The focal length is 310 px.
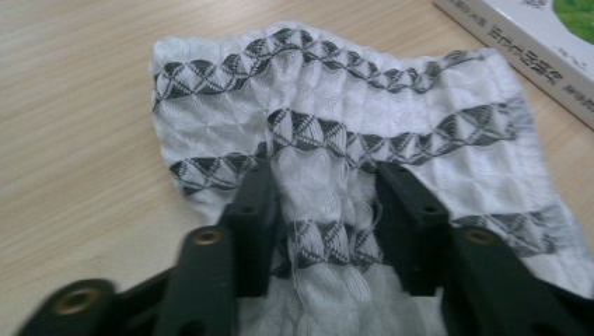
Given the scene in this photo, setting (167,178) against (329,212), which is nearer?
(329,212)

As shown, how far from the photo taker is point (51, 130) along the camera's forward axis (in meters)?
0.12

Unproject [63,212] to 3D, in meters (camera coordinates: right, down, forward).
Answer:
(-0.086, 0.016, 0.111)

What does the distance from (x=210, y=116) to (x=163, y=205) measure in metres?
0.04

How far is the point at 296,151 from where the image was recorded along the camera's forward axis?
0.09 metres

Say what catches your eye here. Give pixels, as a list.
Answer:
- white cloth (336,119)

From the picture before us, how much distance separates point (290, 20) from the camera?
0.16 metres

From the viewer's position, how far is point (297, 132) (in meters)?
0.09

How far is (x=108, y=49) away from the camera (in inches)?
5.67

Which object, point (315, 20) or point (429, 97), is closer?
point (429, 97)

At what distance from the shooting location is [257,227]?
70 mm

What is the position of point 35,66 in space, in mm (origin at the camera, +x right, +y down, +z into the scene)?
(-120, -47, 138)

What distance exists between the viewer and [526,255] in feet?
0.29

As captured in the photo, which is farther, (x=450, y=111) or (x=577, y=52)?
(x=577, y=52)

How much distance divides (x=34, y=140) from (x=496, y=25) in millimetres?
214

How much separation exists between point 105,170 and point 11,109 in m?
0.05

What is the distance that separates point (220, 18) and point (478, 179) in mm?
139

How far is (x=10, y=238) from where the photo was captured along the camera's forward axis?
10.6cm
